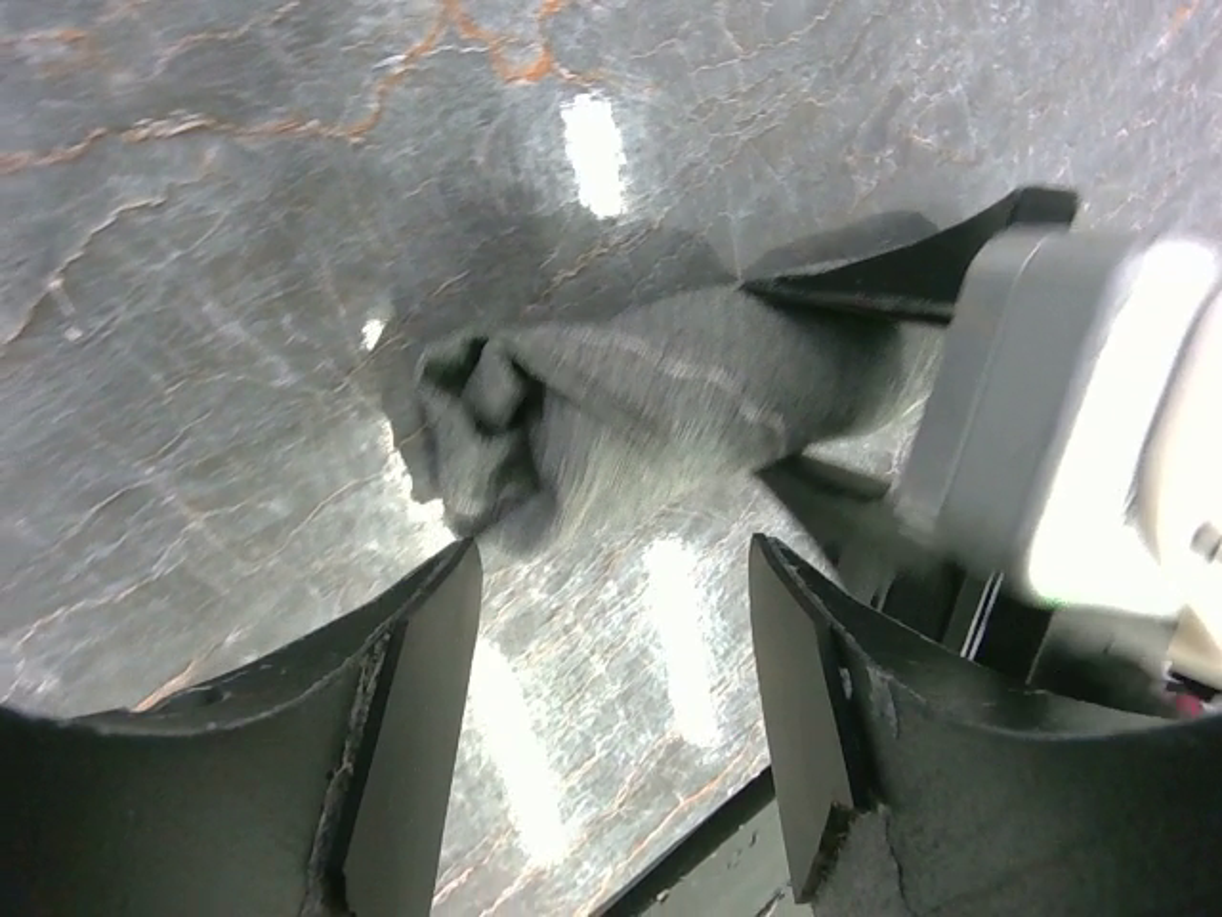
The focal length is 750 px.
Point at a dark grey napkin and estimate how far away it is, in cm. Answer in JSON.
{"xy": [548, 430], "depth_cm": 18.4}
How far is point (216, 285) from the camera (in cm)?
15.7
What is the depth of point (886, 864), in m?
0.072
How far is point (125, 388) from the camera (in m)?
0.152
